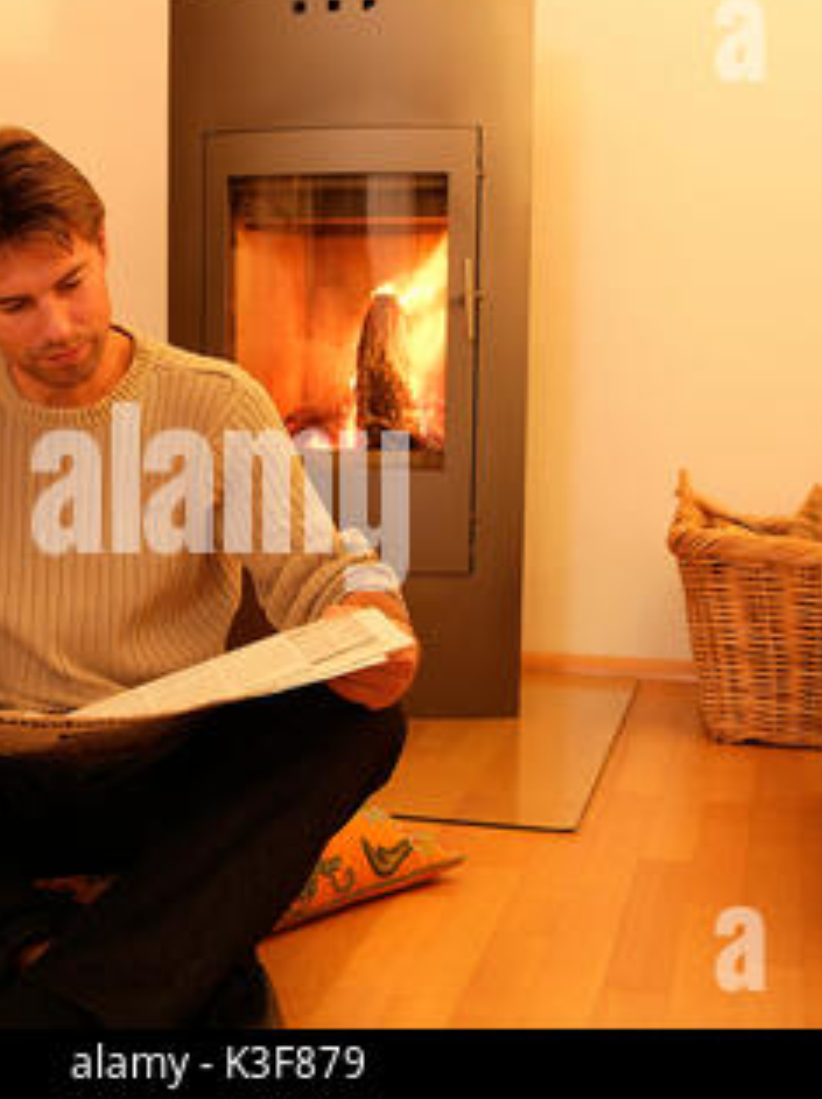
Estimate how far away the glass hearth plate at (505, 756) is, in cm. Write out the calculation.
Edge pixels: (378, 802), (635, 682)
Actual span ≈ 42.6 cm
Span in the image = sqrt((635 - 378)^2 + (802 - 682)^2) = 284 px
Focal length ≈ 1710 px
Distance from the camera = focal length * actual span / span in the image = 1710 * 42.6 / 284 = 256.5 cm
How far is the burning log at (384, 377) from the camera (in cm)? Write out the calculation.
Edge pixels: (378, 291), (388, 432)
Actual span ≈ 24.0 cm
Span in the image = sqrt((388 - 378)^2 + (432 - 291)^2) = 141 px
Distance from the camera = focal length * actual span / span in the image = 1710 * 24.0 / 141 = 291.1 cm
